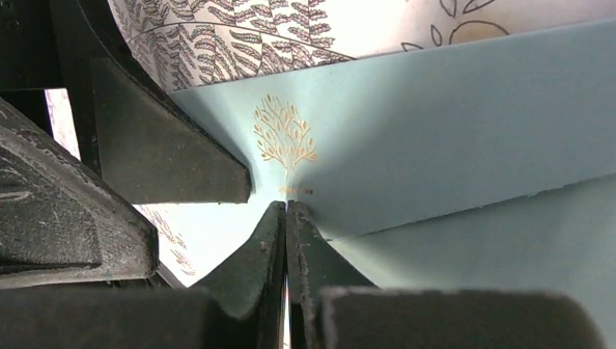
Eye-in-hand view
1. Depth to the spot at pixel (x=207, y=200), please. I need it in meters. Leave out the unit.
0.172
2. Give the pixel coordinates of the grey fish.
not in frame
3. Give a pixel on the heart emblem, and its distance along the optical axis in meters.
not in frame
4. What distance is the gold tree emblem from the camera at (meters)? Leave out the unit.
0.142
